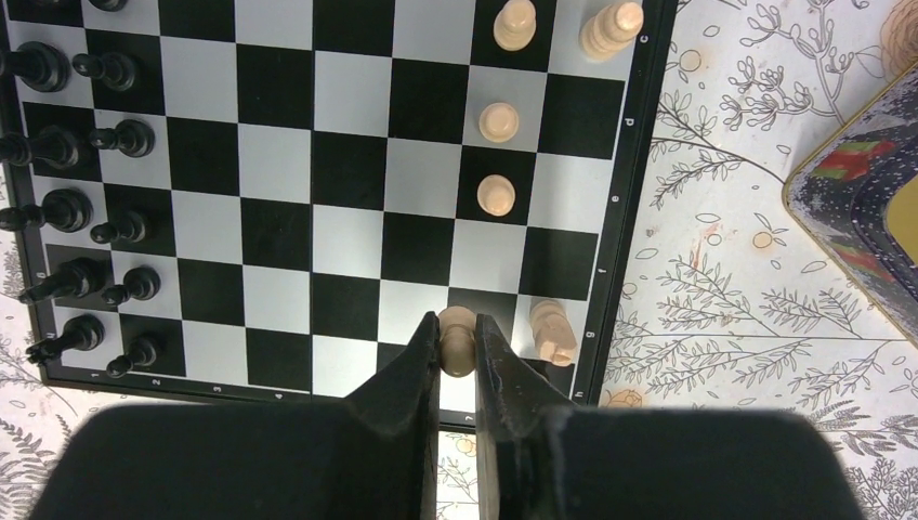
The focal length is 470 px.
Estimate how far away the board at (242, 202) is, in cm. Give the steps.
True span ≈ 28.2 cm
Opposite edges: (14, 202), (637, 202)
Span in pixels = 637 − 14 = 623 px
Distance = focal length × true span / span in pixels = 470 × 28.2 / 623 = 21.3 cm
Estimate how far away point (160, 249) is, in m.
0.214
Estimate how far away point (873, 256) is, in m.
0.176
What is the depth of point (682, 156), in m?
0.209
